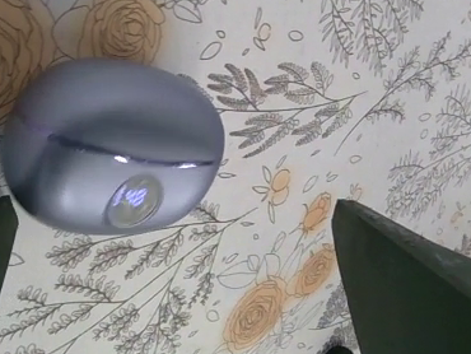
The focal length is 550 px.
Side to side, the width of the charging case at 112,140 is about 6.1 cm.
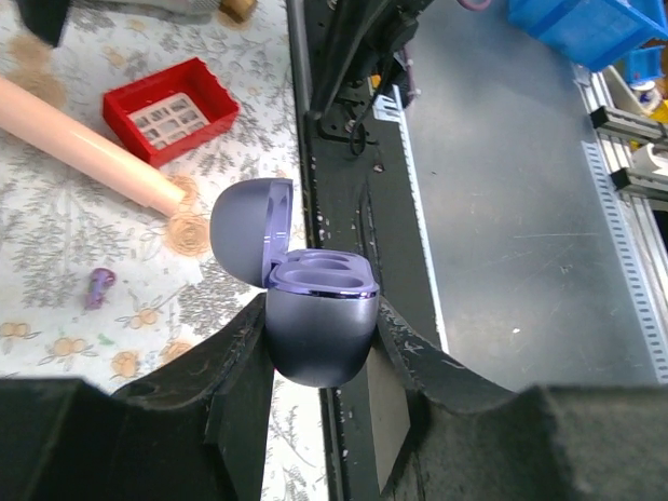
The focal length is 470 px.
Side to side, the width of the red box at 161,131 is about 7.3 cm.
